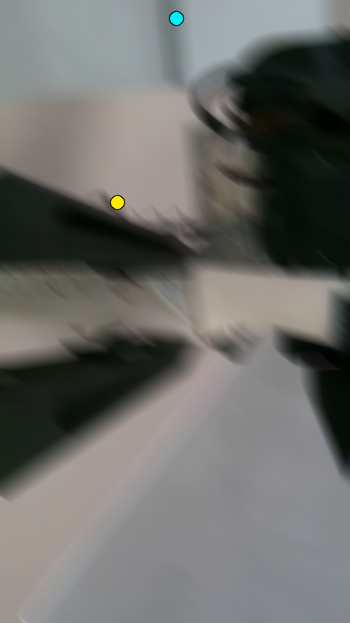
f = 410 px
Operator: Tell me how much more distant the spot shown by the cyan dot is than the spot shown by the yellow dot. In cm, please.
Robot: 143.4 centimetres
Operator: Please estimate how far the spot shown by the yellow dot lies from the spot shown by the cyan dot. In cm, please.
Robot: 196.3 centimetres
